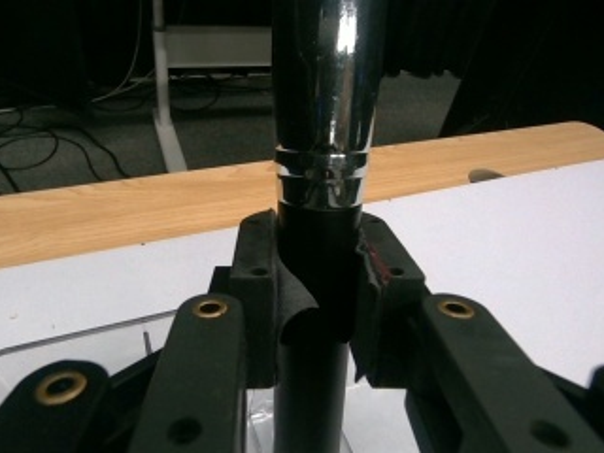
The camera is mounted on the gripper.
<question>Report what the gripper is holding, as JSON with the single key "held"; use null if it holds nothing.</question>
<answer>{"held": "black cylindrical object with a shiny chrome upper section"}</answer>
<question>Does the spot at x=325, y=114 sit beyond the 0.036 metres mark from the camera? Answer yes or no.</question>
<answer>yes</answer>
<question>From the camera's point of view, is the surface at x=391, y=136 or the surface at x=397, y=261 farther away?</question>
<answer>the surface at x=391, y=136</answer>
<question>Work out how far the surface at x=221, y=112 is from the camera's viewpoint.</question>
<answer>1.76 metres</answer>
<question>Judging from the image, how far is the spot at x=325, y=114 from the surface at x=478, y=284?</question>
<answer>0.26 metres</answer>
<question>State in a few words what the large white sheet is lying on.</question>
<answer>On the wooden table</answer>
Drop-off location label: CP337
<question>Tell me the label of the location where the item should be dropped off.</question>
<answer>The item should be dropped off at the location labelled CP337.</answer>
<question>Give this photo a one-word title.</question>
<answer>Grip</answer>
